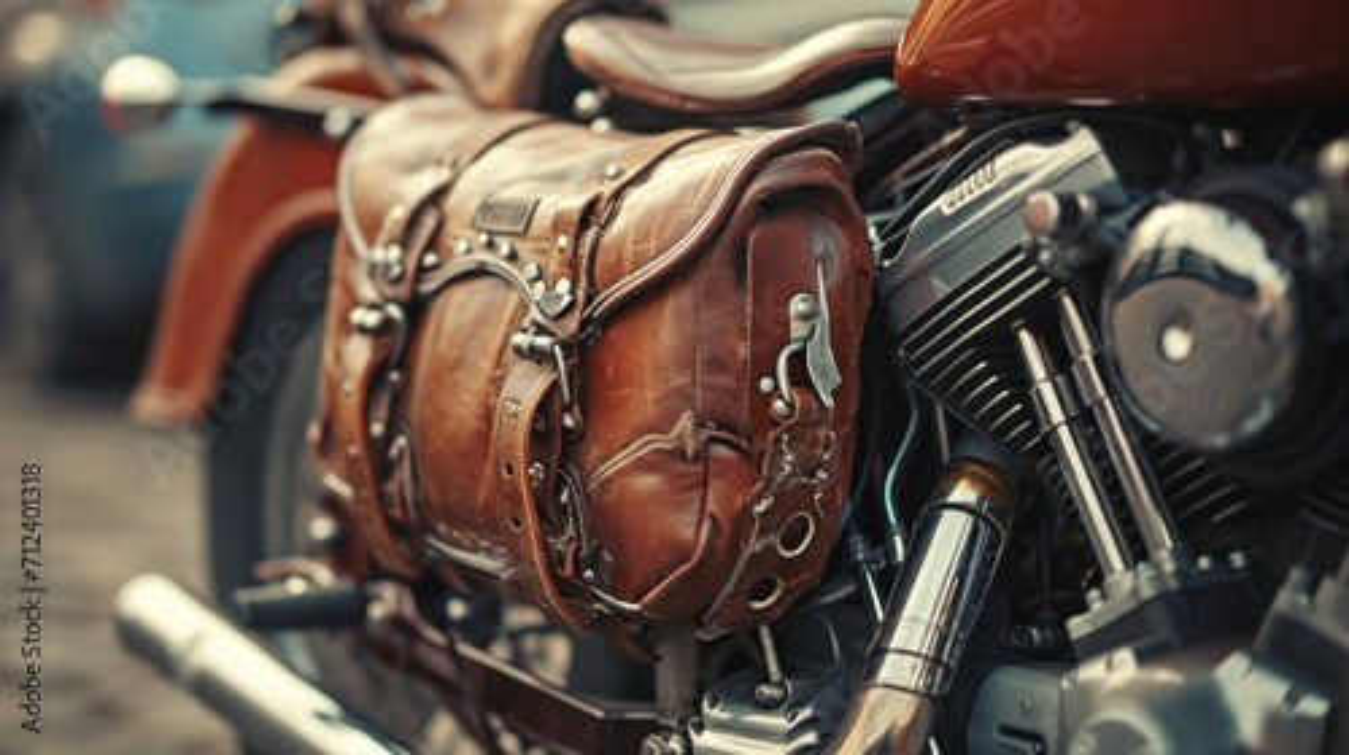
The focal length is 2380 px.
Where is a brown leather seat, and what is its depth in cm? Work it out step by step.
Pixel: (727, 63)
Endpoints: (576, 63), (891, 63)
Apparent size = 891 − 576 = 315 px
True size ≈ 26.1 cm
Distance from the camera = focal length × true size / apparent size = 2380 × 26.1 / 315 = 197.2 cm
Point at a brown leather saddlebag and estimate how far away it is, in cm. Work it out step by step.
Pixel: (594, 362)
Endpoints: (335, 276), (848, 438)
Apparent size = √((848 − 335)² + (438 − 276)²) = 538 px
True size ≈ 39.2 cm
Distance from the camera = focal length × true size / apparent size = 2380 × 39.2 / 538 = 173.4 cm
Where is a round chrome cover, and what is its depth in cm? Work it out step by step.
Pixel: (1201, 327)
Endpoints: (1177, 203), (1228, 448)
Apparent size = √((1228 − 1177)² + (448 − 203)²) = 250 px
True size ≈ 15.9 cm
Distance from the camera = focal length × true size / apparent size = 2380 × 15.9 / 250 = 151.4 cm
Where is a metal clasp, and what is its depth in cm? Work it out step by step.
Pixel: (810, 346)
Endpoints: (789, 416), (818, 265)
Apparent size = √((818 − 789)² + (416 − 265)²) = 154 px
True size ≈ 10.8 cm
Distance from the camera = focal length × true size / apparent size = 2380 × 10.8 / 154 = 166.9 cm
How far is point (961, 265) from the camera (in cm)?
169.0
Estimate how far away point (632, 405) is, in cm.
170.7
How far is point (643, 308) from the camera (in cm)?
171.1
